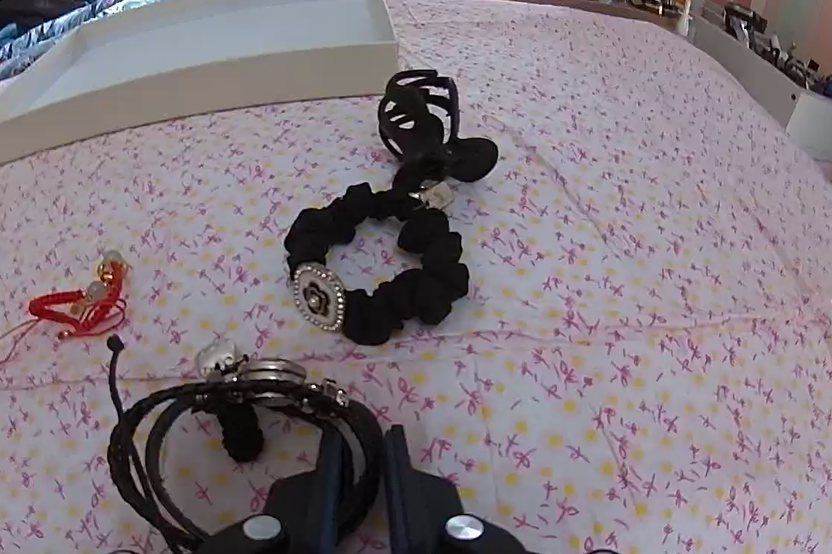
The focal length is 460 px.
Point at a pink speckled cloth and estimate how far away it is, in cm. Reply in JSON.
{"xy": [682, 369], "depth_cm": 13.5}
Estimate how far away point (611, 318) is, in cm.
14.9
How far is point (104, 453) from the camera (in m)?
0.131
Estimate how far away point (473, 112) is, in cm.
23.4
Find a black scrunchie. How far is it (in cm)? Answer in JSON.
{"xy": [423, 295], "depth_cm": 14.5}
